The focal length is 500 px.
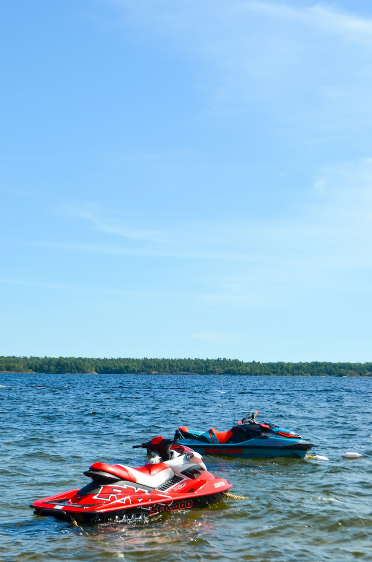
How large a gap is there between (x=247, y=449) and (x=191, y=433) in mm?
1937

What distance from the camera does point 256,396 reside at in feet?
172

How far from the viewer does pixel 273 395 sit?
5400 cm

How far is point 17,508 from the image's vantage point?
9.95m

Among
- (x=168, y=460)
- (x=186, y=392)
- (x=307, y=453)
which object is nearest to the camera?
(x=168, y=460)

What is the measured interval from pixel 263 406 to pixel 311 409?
4.03 metres

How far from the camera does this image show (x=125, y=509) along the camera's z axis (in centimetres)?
878

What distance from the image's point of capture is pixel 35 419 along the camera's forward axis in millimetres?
24500

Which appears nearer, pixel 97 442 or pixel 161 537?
pixel 161 537

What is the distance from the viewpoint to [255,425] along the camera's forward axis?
1617 cm

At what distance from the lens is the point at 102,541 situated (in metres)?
8.14

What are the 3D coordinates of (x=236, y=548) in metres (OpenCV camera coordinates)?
(0.81, 4.33, 8.02)

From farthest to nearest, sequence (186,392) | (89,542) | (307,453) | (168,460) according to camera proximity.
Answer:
(186,392) > (307,453) > (168,460) > (89,542)

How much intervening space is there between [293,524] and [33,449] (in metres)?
9.66

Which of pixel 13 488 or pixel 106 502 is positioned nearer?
pixel 106 502

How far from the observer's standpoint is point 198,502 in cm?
988

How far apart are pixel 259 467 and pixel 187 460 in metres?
5.05

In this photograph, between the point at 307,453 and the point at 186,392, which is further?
the point at 186,392

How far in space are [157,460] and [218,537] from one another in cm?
201

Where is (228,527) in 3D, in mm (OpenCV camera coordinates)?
(785, 4498, 9070)

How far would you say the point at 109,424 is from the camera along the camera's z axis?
2297 cm

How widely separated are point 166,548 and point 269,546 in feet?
5.58

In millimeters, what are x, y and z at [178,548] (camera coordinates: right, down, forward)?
(-118, 4324, 8039)
